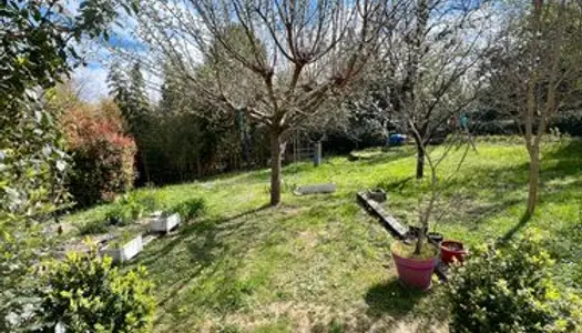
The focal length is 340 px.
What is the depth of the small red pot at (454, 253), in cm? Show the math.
Edge pixels: (439, 253), (466, 252)
Physical size: about 26.7 cm
Size in the image = sqrt((466 - 439)^2 + (253 - 252)^2) = 27 px
Depth = focal length * physical size / size in the image = 340 * 26.7 / 27 = 336.2 cm
